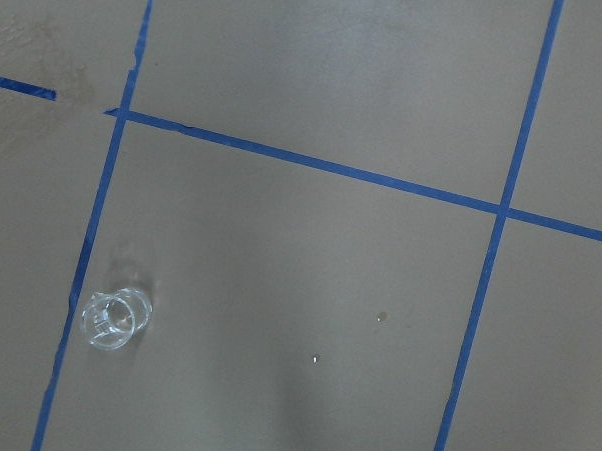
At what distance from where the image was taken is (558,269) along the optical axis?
47.2 centimetres

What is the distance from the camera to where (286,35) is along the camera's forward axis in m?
0.466

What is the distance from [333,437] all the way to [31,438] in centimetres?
31.0

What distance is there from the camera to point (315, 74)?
1.531 ft

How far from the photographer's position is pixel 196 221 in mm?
470

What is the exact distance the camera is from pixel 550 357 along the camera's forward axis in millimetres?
475

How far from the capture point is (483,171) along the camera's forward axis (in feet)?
1.540

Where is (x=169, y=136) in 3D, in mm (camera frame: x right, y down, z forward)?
(-133, -90, 468)

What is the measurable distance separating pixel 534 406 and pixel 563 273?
0.140 meters

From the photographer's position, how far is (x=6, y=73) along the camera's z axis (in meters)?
0.466

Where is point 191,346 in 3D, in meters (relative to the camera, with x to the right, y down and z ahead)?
(-0.112, 0.124, 0.472)

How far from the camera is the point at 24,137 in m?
0.467

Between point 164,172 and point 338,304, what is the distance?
0.729 feet

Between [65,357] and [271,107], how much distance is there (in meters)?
0.330

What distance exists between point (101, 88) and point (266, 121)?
17.1 centimetres

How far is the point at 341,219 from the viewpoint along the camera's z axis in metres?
0.470

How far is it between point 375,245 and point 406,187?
6.7 centimetres

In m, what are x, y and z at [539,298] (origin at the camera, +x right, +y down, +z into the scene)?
(0.243, 0.075, 0.473)
